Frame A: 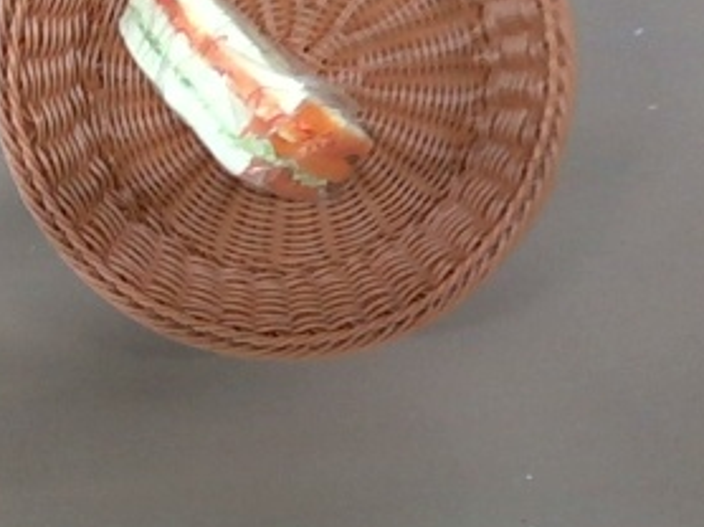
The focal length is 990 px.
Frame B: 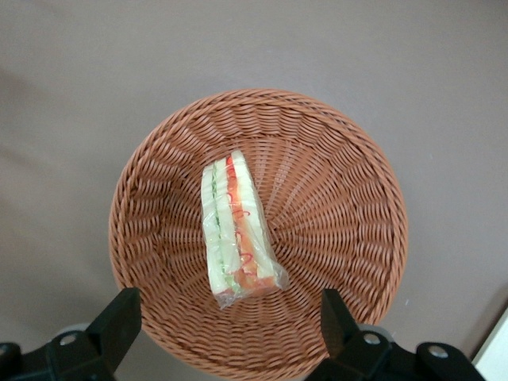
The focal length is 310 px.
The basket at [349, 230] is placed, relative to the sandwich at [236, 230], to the right in this shot.
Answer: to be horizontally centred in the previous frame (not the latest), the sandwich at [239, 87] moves right.
